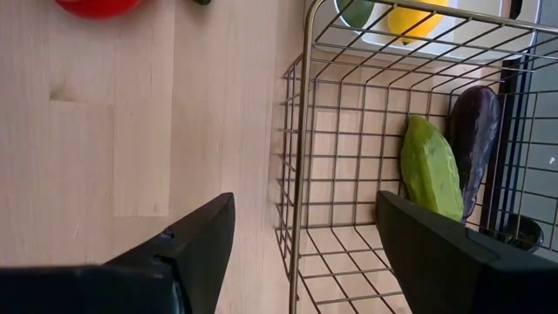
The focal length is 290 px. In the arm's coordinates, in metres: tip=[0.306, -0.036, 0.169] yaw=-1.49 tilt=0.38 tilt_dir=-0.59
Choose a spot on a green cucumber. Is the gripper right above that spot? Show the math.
Green cucumber: at (432, 170)
Going straight down, the gripper lands at: (246, 163)
Gap right in the picture ≈ 0.184 m
Gap up in the picture ≈ -0.008 m
Picture right, in the arm's axes = (cos(yaw), sin(yaw)) = (cos(-1.49), sin(-1.49)) = (0.081, -0.997)
Picture up, in the arm's axes = (-sin(yaw), cos(yaw)) = (0.997, 0.081)
Move = gap right × picture right + gap up × picture up = 0.184 × (0.081, -0.997) + (-0.008) × (0.997, 0.081) = (0.007, -0.184) m
Target = tip + move = (0.306, -0.036) + (0.007, -0.184) = (0.313, -0.220) m
Distance to move = √(0.007² + (-0.184)²) = 0.184 m
Lined up (within 0.02 m)? 0.184 ≥ 0.02, so no
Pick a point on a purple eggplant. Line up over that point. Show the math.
Purple eggplant: at (472, 139)
Going straight down, the gripper lands at: (246, 163)
Gap right in the picture ≈ 0.242 m
Gap up in the picture ≈ 0.025 m
Picture right, in the arm's axes = (cos(yaw), sin(yaw)) = (cos(-1.49), sin(-1.49)) = (0.081, -0.997)
Picture up, in the arm's axes = (-sin(yaw), cos(yaw)) = (0.997, 0.081)
Move = gap right × picture right + gap up × picture up = 0.242 × (0.081, -0.997) + 0.025 × (0.997, 0.081) = (0.045, -0.239) m
Target = tip + move = (0.306, -0.036) + (0.045, -0.239) = (0.351, -0.275) m
Distance to move = √(0.045² + (-0.239)²) = 0.243 m
Lined up already (within 0.02 m)? 0.243 ≥ 0.02, so no
